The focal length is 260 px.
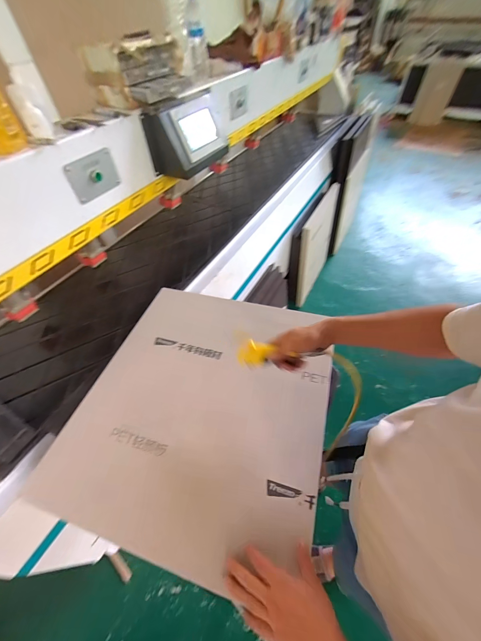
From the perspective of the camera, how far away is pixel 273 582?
40.8cm

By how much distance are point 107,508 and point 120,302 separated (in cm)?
73.9

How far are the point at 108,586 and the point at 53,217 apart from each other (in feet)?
4.672

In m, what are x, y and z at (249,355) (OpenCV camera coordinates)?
(0.019, 0.077, 0.567)

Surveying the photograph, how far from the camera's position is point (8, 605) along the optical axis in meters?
1.007

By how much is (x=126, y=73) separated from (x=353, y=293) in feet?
6.389

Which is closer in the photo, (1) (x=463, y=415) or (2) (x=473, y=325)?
(1) (x=463, y=415)

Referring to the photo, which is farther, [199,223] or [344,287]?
[344,287]

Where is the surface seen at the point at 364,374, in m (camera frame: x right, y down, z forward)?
(0.790, 0.341, 1.649)

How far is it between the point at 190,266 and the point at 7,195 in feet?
1.891

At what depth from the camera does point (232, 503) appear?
524 mm

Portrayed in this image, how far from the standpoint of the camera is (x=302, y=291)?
2089 mm

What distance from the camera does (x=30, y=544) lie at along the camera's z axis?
61.5cm

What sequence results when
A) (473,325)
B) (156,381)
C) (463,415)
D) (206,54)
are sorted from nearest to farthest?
(463,415)
(473,325)
(156,381)
(206,54)

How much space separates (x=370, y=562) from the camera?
0.409 meters

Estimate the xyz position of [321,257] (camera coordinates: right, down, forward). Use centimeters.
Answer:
(62.2, -48.8, 200.2)

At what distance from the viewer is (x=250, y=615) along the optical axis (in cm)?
41.0

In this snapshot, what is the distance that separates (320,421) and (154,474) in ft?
1.285

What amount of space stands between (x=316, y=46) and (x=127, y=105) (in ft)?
5.828

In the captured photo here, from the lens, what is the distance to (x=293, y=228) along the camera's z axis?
1.565 metres

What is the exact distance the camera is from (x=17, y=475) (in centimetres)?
62.2

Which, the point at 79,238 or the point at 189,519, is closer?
the point at 189,519

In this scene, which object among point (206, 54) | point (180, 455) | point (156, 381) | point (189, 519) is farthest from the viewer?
point (206, 54)
